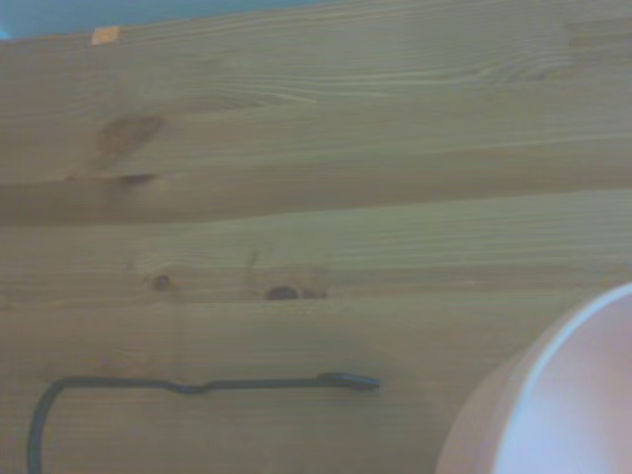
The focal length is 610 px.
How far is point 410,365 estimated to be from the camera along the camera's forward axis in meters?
0.336

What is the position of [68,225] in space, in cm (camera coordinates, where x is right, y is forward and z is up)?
(-16.7, 41.5, 1.0)

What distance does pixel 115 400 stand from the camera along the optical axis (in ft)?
1.181

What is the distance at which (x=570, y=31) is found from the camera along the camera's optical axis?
40.4 cm

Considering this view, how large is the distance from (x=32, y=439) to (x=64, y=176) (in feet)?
0.584

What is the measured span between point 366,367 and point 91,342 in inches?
6.77

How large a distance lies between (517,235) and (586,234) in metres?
0.037

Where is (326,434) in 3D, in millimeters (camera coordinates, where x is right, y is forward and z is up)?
(7, 331, -105)

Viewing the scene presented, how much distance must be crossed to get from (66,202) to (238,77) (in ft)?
0.489

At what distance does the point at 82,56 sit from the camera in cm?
47.2

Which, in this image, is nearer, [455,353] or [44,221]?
[455,353]

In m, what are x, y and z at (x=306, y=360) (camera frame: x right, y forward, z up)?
(-0.004, 0.348, -0.069)

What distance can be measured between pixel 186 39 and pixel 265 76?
0.246 feet

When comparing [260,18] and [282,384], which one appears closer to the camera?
[282,384]

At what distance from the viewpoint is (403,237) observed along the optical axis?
1.205 feet

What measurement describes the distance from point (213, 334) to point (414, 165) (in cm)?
16.3

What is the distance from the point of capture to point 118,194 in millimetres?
418

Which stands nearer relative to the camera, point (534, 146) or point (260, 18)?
point (534, 146)

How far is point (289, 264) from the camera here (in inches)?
14.71

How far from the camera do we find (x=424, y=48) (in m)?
0.419

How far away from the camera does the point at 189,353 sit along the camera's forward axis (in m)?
0.363
